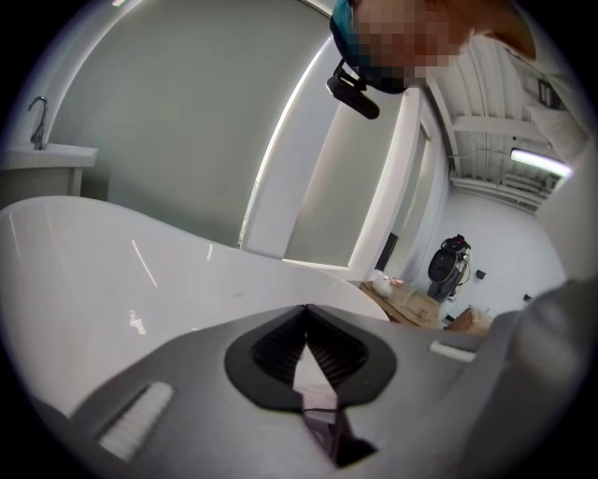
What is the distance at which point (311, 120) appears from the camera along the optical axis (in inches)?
21.30

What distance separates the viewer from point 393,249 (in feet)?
5.49

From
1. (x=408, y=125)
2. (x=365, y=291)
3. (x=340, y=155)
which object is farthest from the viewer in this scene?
(x=408, y=125)

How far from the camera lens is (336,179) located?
2.913 ft

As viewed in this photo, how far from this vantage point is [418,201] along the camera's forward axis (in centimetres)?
149.9

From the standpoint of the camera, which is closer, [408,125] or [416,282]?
[408,125]

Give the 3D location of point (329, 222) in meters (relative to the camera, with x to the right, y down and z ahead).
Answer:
(0.193, -0.119, 0.997)

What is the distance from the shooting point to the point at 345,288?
0.71 meters

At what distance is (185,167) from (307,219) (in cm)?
74.1

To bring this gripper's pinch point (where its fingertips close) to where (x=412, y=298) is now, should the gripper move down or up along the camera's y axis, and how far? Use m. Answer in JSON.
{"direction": "down", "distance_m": 0.391}

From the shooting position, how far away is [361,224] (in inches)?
45.37

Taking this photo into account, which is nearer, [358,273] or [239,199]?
[239,199]

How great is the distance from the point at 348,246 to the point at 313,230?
0.41m

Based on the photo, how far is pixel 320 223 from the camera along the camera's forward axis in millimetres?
970

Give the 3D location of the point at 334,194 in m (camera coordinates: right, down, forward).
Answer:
(0.223, -0.307, 0.927)

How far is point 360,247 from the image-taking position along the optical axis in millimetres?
1217

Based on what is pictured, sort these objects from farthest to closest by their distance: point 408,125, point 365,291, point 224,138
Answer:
point 408,125 → point 365,291 → point 224,138

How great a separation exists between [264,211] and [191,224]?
0.40 m

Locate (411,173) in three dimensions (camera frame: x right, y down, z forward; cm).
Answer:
(121.2, -72.7, 125.1)

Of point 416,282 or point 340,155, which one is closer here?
point 340,155

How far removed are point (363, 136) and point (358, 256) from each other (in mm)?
981

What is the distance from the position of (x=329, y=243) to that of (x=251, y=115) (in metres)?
0.96

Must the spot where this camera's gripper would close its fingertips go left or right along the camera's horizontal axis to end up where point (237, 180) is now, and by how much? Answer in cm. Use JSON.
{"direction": "left", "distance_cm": 33.3}

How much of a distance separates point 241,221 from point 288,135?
491 millimetres

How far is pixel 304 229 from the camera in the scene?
0.93 meters

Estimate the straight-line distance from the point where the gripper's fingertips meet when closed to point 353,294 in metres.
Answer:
0.65

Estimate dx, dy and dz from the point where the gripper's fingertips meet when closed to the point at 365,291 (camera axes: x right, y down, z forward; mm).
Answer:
(329, 228, 578)
